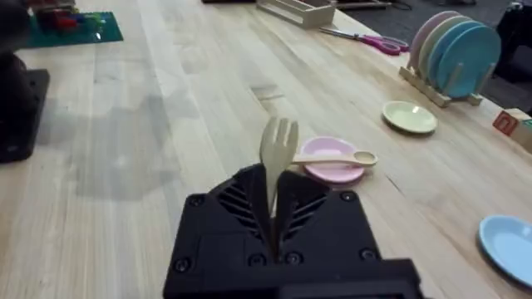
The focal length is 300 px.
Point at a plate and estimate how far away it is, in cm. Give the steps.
Location: (407, 115)
Endpoints: (384, 107), (435, 127)
Size in pixels = sqrt((435 - 384)^2 + (127 - 107)^2) = 55 px
True size ≈ 7.8 cm
Distance = focal length * true size / size in pixels = 300 * 7.8 / 55 = 42.5 cm
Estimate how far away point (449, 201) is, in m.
0.343
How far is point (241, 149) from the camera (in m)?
0.378
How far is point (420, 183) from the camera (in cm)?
36.1
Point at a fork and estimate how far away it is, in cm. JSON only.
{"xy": [278, 150], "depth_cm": 19.5}
